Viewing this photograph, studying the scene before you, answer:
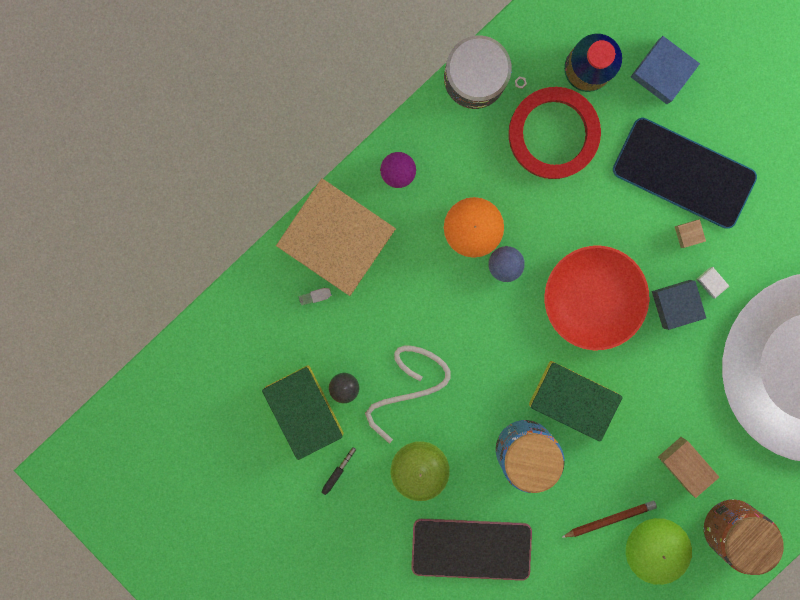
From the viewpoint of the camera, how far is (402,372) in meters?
2.039

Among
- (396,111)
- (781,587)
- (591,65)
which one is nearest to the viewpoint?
(591,65)

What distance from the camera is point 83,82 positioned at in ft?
9.723

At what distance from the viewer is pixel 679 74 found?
6.530 ft

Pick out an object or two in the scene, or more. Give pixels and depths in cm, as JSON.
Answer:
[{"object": "block", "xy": [665, 70], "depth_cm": 199.0}]

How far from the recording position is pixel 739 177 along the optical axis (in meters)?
2.024

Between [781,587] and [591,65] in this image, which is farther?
[781,587]

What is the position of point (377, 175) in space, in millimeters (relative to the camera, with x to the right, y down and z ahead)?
(-27, -149, 2033)

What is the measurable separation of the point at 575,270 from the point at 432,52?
3.360 ft

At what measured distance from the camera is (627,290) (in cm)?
203.0

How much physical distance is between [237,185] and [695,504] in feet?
3.964

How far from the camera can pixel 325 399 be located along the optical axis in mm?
2020

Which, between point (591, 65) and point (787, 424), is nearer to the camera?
point (591, 65)

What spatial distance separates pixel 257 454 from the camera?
80.36 inches

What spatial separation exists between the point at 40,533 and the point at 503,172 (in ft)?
4.381

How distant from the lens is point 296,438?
2001 mm

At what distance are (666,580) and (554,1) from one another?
2.280ft

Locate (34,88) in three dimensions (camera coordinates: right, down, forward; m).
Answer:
(-0.636, -0.368, 2.964)
